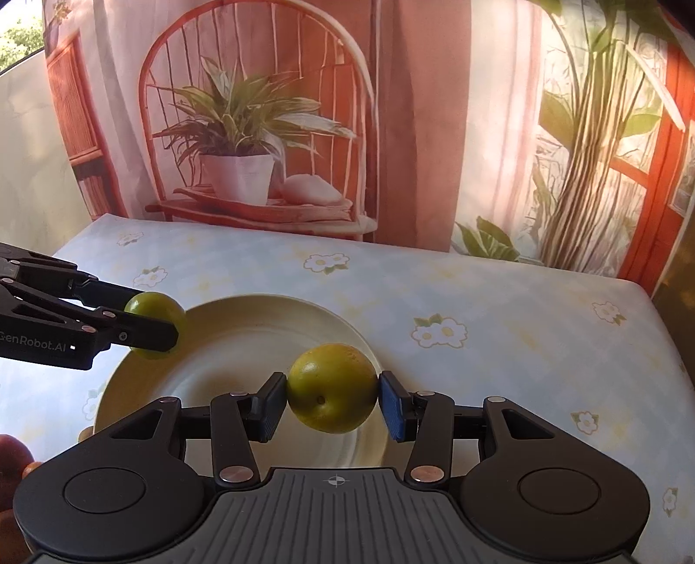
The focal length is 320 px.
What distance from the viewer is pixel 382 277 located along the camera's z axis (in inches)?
11.97

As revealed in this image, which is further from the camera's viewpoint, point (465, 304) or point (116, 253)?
point (116, 253)

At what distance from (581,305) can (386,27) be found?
368 mm

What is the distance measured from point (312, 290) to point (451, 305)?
0.124 m

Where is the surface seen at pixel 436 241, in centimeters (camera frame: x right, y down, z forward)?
(15.4, -9.2, 45.6)

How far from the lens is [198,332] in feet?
0.786

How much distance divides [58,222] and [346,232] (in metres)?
0.929

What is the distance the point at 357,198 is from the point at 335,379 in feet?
1.186

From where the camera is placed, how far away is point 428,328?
0.822 feet

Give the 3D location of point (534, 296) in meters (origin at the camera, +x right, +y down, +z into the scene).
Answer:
(0.196, -0.007, 0.272)

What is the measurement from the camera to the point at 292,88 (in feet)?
1.138

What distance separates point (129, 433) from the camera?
67 mm

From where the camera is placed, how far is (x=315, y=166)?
41.9 cm

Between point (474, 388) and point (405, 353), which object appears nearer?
point (474, 388)

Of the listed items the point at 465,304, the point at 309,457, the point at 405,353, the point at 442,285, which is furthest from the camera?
the point at 442,285

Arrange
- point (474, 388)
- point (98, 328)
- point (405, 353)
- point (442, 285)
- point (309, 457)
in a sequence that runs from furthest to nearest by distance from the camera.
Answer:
point (442, 285), point (405, 353), point (474, 388), point (309, 457), point (98, 328)

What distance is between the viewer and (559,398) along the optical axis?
0.615 ft

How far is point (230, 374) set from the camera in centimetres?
21.9

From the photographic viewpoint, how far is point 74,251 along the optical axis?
1.325 ft

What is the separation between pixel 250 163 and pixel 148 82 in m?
0.247

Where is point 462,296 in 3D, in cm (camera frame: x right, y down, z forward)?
(11.8, -0.6, 27.7)

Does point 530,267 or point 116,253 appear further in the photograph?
point 116,253

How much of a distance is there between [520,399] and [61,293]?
32.3cm
